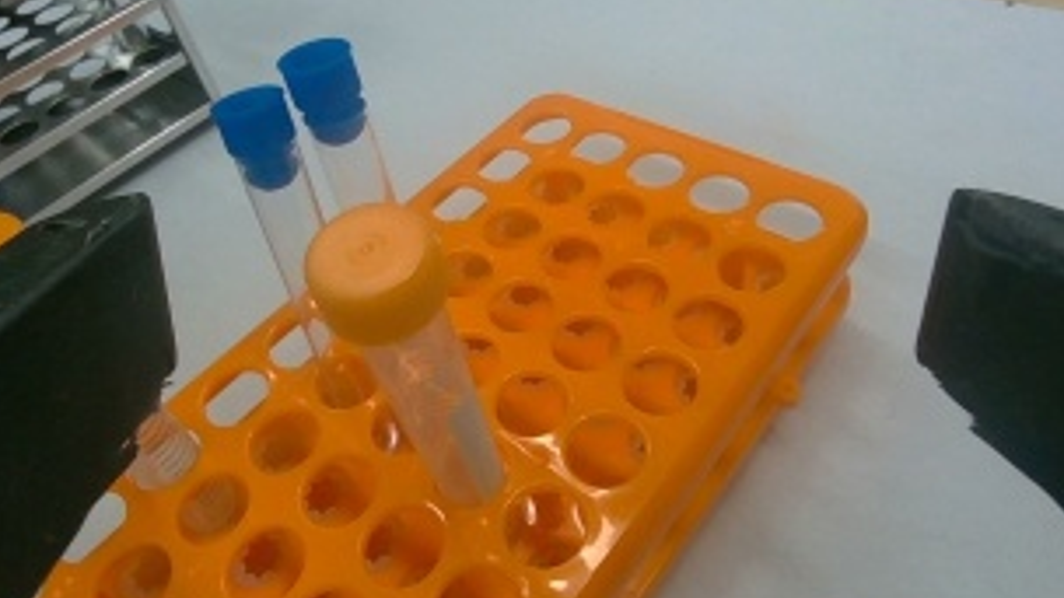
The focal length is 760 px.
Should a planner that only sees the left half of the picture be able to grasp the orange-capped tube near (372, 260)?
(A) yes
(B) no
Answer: A
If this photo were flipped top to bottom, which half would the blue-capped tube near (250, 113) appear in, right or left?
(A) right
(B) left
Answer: B
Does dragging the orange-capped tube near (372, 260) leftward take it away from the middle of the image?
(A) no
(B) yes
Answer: B
